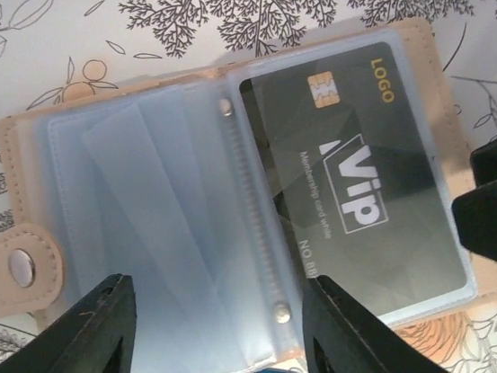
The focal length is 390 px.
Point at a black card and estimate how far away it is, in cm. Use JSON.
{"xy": [334, 130], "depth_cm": 12.8}
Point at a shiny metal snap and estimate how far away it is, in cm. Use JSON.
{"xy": [20, 261], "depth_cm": 13.0}
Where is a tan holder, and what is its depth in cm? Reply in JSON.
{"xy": [12, 298], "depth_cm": 12.9}
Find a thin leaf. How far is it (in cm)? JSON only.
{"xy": [31, 11], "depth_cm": 14.1}
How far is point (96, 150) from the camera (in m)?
0.126
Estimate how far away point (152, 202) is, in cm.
12.6
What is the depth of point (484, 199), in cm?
9.5
